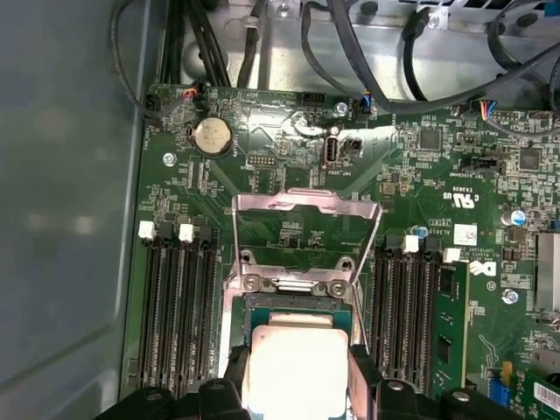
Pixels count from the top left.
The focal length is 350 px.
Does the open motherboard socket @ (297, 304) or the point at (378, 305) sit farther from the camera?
The point at (378, 305)
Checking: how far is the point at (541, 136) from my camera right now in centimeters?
Roughly 18.5 centimeters
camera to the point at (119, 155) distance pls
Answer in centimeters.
Roughly 17.5 centimeters
